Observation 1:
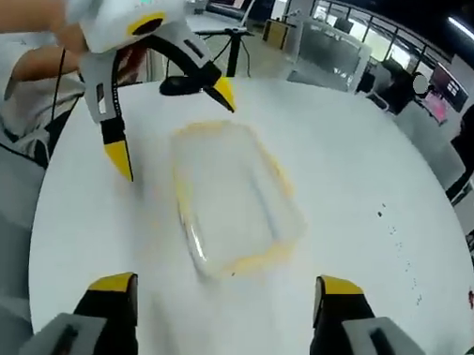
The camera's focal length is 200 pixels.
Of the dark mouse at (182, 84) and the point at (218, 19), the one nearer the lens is the dark mouse at (182, 84).
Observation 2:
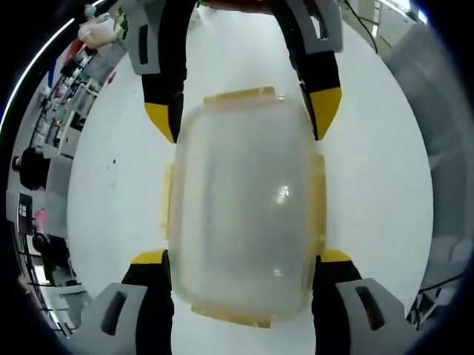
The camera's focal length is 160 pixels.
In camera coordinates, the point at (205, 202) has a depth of 16.2 cm.
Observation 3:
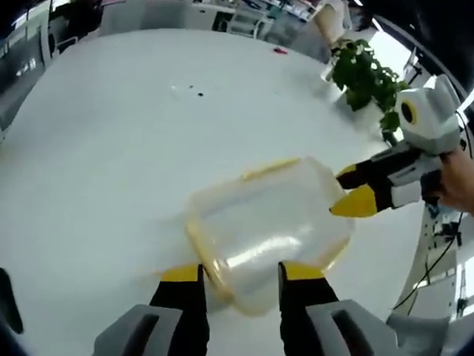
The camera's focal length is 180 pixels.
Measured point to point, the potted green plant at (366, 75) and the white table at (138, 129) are 62.6 cm apart.
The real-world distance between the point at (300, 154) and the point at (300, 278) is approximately 26.7 cm.
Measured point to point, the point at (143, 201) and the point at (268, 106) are 31.2 cm apart.
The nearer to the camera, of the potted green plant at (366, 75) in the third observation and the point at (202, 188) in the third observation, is the point at (202, 188) in the third observation.
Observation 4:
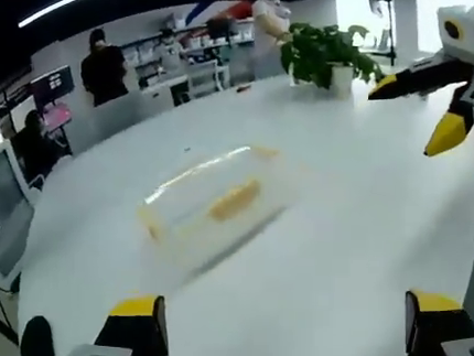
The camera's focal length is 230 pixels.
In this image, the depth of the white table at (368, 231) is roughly 23.8 cm.
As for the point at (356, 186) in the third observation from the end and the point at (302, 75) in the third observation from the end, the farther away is the point at (356, 186) in the third observation from the end.
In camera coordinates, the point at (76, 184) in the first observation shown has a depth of 23.5 cm.
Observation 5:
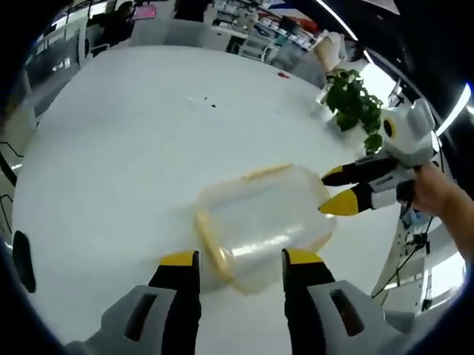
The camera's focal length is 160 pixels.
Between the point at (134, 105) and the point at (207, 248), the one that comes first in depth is the point at (207, 248).
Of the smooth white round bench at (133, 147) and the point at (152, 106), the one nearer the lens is the smooth white round bench at (133, 147).
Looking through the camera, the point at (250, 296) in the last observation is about 16.1 cm away.
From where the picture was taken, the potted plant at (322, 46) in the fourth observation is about 63.7 cm away.
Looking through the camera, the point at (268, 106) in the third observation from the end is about 36.6 cm away.
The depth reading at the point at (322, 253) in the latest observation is 23.6 cm.
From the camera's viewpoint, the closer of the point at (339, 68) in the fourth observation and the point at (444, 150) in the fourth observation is the point at (444, 150) in the fourth observation.
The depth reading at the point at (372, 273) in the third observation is 22.5 cm.
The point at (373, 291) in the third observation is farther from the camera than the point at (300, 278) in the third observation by 12.6 cm.
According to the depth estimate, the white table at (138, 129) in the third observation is 23.4 cm from the camera.
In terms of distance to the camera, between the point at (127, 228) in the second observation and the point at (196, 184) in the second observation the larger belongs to the point at (127, 228) in the second observation.
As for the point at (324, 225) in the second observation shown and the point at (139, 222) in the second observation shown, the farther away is the point at (139, 222) in the second observation shown.
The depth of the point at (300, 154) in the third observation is 31.3 cm.
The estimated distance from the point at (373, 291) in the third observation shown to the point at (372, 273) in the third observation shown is 3.9 cm.
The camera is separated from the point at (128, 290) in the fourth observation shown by 24.6 cm.
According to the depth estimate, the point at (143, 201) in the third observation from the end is 18.6 cm from the camera.
